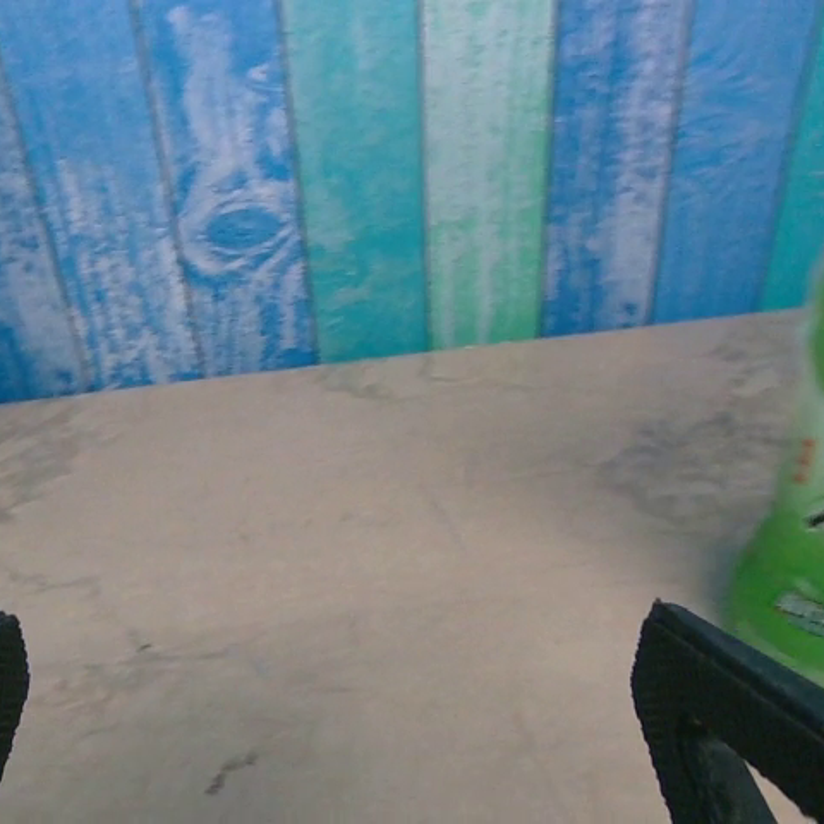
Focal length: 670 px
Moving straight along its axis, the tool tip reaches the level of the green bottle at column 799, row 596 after 11.8 centimetres.
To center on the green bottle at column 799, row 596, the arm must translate right.
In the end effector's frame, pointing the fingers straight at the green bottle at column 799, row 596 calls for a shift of 17.4 centimetres to the right and 9.9 centimetres down.
